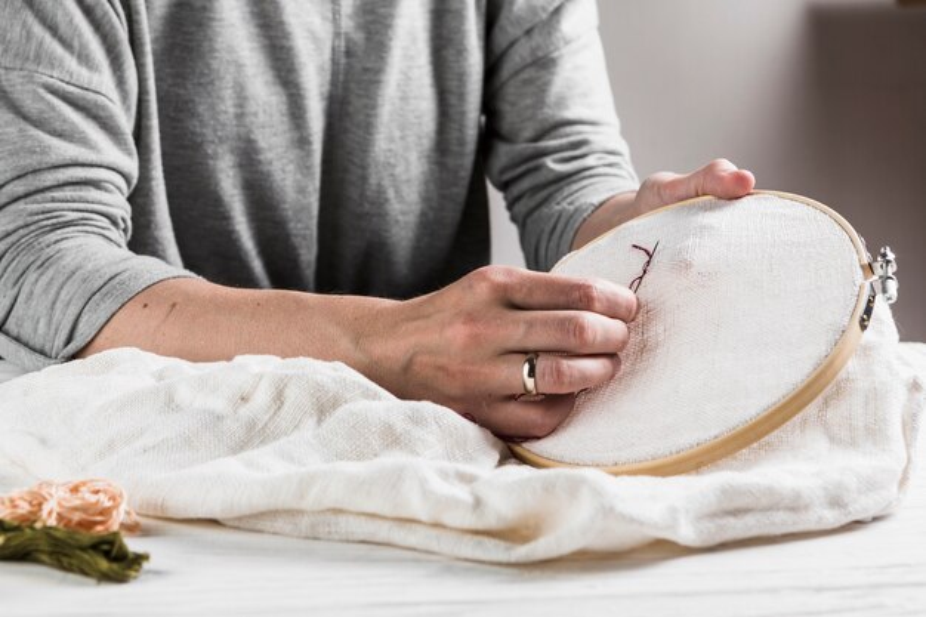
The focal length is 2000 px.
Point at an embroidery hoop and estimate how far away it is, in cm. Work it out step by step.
Pixel: (781, 407)
Endpoints: (539, 466), (891, 256)
Apparent size = sqrt((891 - 539)^2 + (466 - 256)^2) = 410 px
Actual size: about 20.5 cm
Depth = focal length * actual size / apparent size = 2000 * 20.5 / 410 = 100.0 cm
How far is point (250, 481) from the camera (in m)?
0.956
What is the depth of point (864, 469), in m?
0.968
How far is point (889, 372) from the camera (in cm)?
104.3
